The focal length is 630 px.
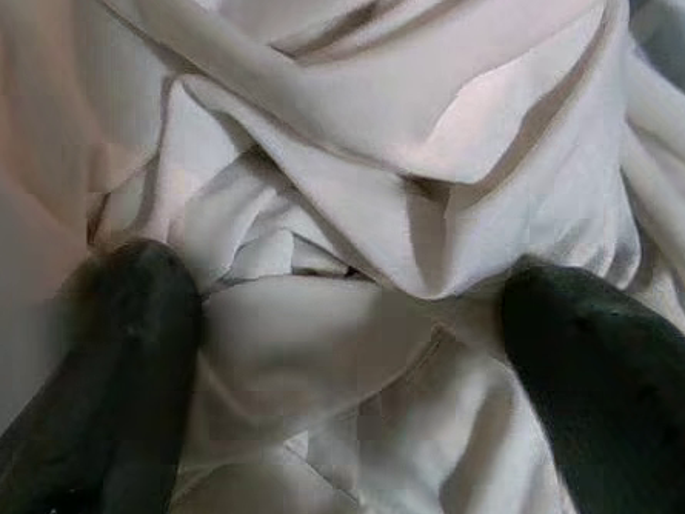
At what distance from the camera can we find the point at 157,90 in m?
0.087

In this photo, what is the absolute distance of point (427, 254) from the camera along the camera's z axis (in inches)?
3.63

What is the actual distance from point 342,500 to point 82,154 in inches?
2.71

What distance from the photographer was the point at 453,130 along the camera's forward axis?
0.084 metres

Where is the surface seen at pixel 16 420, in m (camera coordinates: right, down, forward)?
(-0.036, 0.018, 0.065)

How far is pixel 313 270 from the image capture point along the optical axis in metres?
0.103

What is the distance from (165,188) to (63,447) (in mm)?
44

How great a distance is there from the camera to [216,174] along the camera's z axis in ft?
0.315

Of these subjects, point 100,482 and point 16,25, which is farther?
point 16,25

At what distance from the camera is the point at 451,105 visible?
0.083 metres

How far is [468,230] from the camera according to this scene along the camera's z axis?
0.291 ft

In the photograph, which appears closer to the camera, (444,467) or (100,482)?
(100,482)

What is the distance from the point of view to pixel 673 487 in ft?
0.214

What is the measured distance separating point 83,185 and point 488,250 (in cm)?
6.1

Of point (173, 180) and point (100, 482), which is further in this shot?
point (173, 180)

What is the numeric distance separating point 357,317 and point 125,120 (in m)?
0.047

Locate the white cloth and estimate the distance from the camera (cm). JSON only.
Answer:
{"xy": [324, 99], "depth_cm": 7.7}

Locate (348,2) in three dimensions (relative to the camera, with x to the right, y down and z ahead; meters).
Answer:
(0.001, -0.033, 0.080)
